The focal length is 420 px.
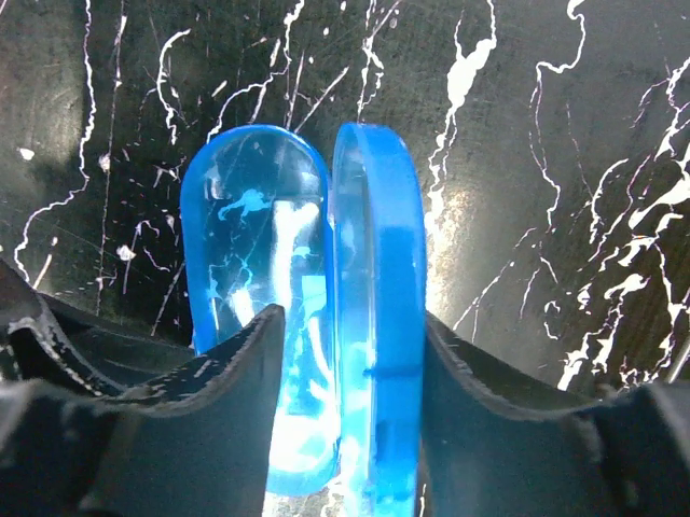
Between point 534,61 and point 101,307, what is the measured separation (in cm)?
20.6

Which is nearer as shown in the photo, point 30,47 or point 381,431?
point 381,431

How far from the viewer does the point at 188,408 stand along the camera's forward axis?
2.55 inches

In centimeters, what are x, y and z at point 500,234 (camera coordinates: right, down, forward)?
(6.9, -1.3, 19.2)

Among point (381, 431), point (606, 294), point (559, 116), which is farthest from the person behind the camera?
point (606, 294)

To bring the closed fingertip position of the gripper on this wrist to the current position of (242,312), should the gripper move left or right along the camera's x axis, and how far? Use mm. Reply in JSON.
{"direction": "left", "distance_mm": 46}

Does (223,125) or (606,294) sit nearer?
(223,125)

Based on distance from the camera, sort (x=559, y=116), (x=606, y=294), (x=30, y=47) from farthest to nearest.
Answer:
(x=606, y=294) > (x=559, y=116) > (x=30, y=47)

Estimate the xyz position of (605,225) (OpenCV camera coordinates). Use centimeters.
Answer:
(12.2, -1.8, 19.9)

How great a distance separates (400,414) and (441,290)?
9.6 centimetres

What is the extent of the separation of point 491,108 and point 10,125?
182 millimetres

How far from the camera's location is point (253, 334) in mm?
113

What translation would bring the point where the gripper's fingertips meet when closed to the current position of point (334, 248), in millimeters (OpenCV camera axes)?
(-4, -26, 32)

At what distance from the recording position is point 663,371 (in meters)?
0.235

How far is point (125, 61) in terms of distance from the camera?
0.488 ft

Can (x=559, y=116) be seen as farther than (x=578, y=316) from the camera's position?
No

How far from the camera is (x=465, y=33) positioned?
0.162 meters

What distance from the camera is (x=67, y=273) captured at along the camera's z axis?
0.170 meters

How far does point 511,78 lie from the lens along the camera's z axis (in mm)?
170

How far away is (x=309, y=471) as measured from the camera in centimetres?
20.6

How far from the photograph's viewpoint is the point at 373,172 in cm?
10.9

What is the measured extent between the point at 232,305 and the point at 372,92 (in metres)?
0.106

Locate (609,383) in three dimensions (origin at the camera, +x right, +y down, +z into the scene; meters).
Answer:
(0.145, 0.067, 0.233)

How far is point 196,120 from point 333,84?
0.054 metres

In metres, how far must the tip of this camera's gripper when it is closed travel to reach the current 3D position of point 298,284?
0.044

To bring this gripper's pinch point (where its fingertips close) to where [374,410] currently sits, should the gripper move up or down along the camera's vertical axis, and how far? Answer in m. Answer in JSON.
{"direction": "down", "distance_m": 0.019}

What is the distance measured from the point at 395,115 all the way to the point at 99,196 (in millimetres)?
120
